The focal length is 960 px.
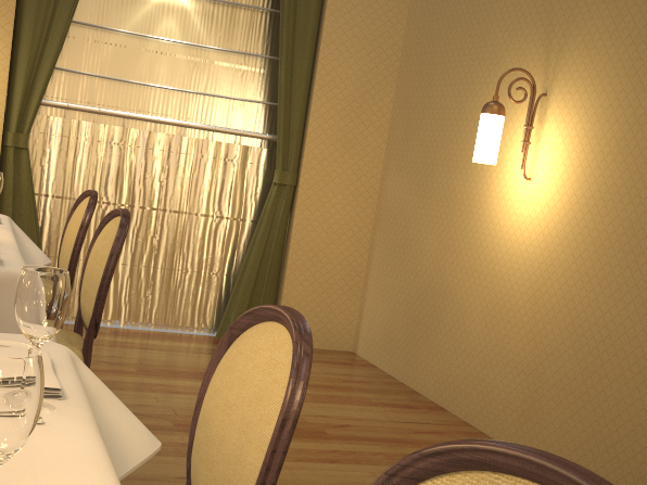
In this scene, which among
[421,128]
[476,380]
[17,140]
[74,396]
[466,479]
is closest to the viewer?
[466,479]

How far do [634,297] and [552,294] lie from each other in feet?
1.82

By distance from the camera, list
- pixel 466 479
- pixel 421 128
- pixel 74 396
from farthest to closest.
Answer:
pixel 421 128 → pixel 74 396 → pixel 466 479

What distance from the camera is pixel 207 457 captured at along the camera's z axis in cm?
174

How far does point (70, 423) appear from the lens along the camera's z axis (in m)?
1.47

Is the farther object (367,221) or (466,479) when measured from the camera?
(367,221)

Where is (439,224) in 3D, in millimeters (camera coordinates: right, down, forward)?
(658, -103, 5577)

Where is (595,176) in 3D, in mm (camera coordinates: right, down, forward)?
(1183, -285, 4316)

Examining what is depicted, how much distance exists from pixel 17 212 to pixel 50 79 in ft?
2.73

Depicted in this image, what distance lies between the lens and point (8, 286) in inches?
115

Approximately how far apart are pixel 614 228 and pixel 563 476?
3346 mm

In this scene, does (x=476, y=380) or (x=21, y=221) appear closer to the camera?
(x=476, y=380)

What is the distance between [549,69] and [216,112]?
227 cm

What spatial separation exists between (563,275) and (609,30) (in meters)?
1.08

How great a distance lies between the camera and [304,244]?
6.26 metres

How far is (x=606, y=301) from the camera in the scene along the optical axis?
4137mm

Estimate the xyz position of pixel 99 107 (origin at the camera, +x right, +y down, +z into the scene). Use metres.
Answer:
(-1.37, -0.82, 5.86)

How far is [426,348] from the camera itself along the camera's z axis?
5.54 metres

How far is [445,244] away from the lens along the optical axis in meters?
5.48

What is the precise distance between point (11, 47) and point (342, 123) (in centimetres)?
209

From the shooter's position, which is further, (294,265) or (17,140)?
(294,265)

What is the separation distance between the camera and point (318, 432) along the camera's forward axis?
4387mm

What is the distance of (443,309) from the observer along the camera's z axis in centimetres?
541
